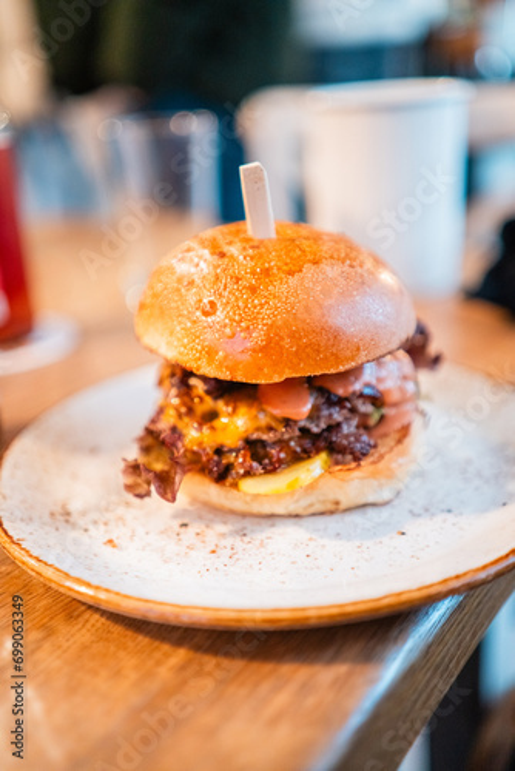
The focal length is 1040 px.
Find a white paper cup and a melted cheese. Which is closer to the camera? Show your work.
White paper cup: at (392, 173), depth ≈ 57.4 cm
Melted cheese: at (218, 418), depth ≈ 40.1 cm
Compare the depths: 40.1 < 57.4
Answer: melted cheese
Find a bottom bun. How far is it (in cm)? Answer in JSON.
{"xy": [326, 486], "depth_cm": 38.5}
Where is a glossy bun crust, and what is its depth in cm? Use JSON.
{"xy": [272, 306], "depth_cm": 37.8}
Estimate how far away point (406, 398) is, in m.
0.41
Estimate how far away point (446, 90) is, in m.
0.56
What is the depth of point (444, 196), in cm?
58.9
